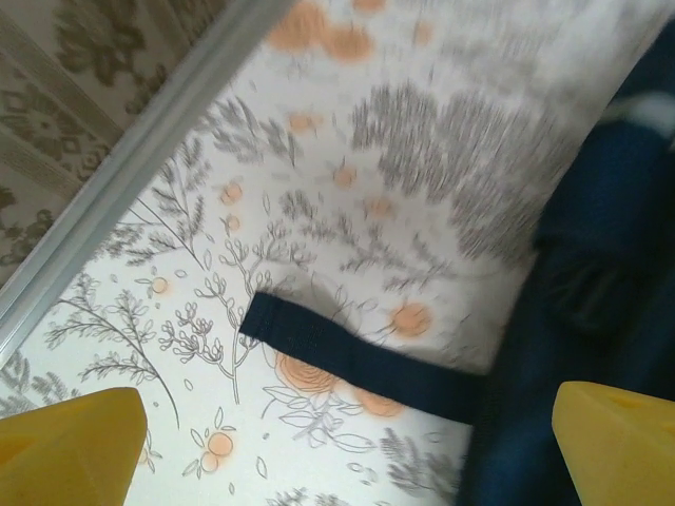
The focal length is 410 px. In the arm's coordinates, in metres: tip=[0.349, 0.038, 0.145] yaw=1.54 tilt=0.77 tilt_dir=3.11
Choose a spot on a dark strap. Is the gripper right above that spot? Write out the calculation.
Dark strap: pixel (360, 365)
Spot straight below the gripper: (349, 394)
Error right in the picture ≈ 0.006 m
Error up in the picture ≈ 0.015 m
Picture right, in the arm's axes = (cos(yaw), sin(yaw)) = (cos(1.54), sin(1.54)) = (0.031, 1.000)
Picture up, in the arm's axes = (-sin(yaw), cos(yaw)) = (-1.000, 0.031)
Move = error right · picture right + error up · picture up = 0.006 · (0.031, 1.000) + 0.015 · (-1.000, 0.031) = (-0.015, 0.006) m
New position = tip + move = (0.349, 0.038) + (-0.015, 0.006) = (0.334, 0.044) m
Distance to move = √((-0.015)² + 0.006²) = 0.016 m
Lined up (within 0.02 m)? 0.016 < 0.02, so yes
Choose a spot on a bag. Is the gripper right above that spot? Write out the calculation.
Bag: pixel (601, 242)
Spot straight below the gripper: (349, 394)
Error right in the picture ≈ 0.114 m
Error up in the picture ≈ 0.064 m
Picture right, in the arm's axes = (cos(yaw), sin(yaw)) = (cos(1.54), sin(1.54)) = (0.031, 1.000)
Picture up, in the arm's axes = (-sin(yaw), cos(yaw)) = (-1.000, 0.031)
Move = error right · picture right + error up · picture up = 0.114 · (0.031, 1.000) + 0.064 · (-1.000, 0.031) = (-0.060, 0.116) m
New position = tip + move = (0.349, 0.038) + (-0.060, 0.116) = (0.289, 0.154) m
Distance to move = √((-0.060)² + 0.116²) = 0.131 m
Lined up (within 0.02 m)? 0.131 ≥ 0.02, so no
